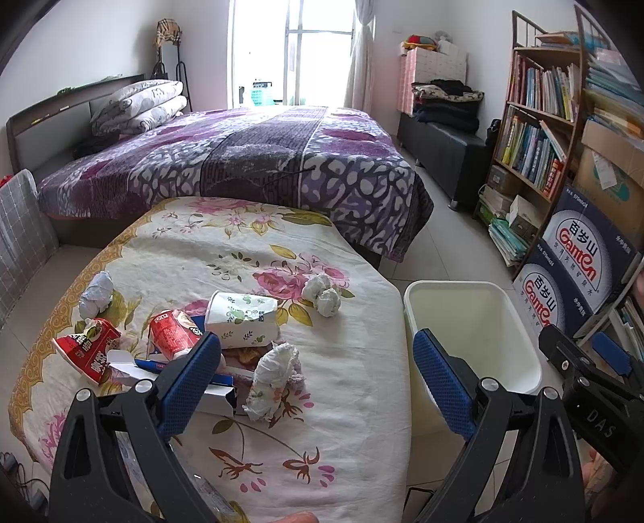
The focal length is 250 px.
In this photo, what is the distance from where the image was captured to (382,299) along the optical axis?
0.354 meters

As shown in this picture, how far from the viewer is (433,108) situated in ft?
4.434

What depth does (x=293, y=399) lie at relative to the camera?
0.239 meters

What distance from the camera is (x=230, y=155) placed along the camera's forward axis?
0.567m

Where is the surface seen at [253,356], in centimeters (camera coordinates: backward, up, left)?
(-26.7, -10.4, 7.3)

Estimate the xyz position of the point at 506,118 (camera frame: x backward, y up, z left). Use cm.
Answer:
(-74.2, 69.0, -88.3)

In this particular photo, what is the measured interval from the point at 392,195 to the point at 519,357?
431 mm

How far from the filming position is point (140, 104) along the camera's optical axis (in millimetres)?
1061

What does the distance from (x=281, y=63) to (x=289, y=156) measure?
7.605 feet

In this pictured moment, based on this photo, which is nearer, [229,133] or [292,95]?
[229,133]

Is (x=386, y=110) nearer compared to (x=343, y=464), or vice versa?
(x=343, y=464)

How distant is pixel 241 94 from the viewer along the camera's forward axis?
7.155 feet

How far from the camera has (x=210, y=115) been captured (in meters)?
1.394

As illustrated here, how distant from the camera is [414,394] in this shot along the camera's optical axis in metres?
0.255

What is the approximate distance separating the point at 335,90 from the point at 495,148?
1824 millimetres

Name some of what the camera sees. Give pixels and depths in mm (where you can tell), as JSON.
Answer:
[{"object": "red snack wrapper", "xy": [87, 352]}, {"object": "blue-and-white box", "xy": [217, 392], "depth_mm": 195}, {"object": "floral cloth", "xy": [250, 258], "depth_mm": 401}, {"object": "white floral paper cup", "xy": [242, 319], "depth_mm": 254}, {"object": "crushed red can", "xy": [173, 334], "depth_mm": 216}, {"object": "purple cover", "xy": [242, 161], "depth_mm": 554}]

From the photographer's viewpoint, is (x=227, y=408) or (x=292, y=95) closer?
(x=227, y=408)

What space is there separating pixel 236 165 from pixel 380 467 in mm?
639
